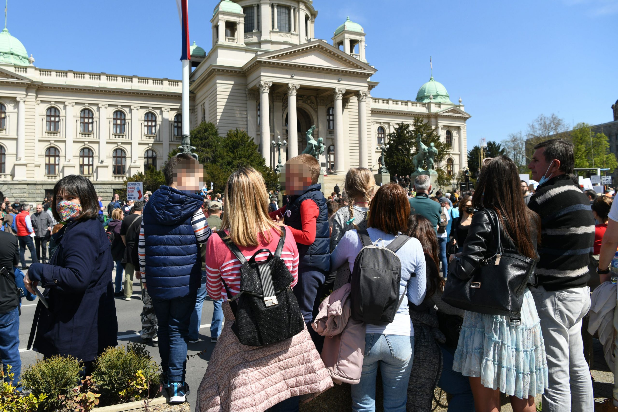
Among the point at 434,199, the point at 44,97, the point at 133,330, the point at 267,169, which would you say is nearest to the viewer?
the point at 133,330

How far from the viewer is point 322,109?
46812mm

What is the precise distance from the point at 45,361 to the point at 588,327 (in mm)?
4581

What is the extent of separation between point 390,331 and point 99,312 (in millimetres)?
2396

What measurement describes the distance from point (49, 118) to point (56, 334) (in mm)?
48367

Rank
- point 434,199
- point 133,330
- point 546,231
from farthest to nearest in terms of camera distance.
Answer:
point 434,199, point 133,330, point 546,231

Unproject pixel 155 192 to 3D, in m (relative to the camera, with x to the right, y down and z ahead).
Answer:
(-1.36, -0.12, 3.75)

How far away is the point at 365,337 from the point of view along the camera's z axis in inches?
118

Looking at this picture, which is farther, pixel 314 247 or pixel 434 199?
pixel 434 199

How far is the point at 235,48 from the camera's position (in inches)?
1702

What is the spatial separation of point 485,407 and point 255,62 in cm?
3977

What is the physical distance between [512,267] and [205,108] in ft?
150

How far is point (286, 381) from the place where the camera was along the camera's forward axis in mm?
2789

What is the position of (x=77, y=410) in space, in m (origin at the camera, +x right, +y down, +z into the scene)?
(-1.69, 1.50, 3.09)

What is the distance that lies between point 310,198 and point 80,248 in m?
1.94

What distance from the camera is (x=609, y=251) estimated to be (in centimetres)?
354

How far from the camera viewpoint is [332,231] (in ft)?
15.5

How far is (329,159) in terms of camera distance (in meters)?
48.1

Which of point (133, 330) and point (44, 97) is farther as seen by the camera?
point (44, 97)

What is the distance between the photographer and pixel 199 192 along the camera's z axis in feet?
13.2

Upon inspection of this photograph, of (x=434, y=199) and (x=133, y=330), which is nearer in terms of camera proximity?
(x=133, y=330)

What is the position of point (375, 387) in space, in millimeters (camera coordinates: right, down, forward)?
(556, 1510, 3514)

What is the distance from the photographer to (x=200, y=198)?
3832mm
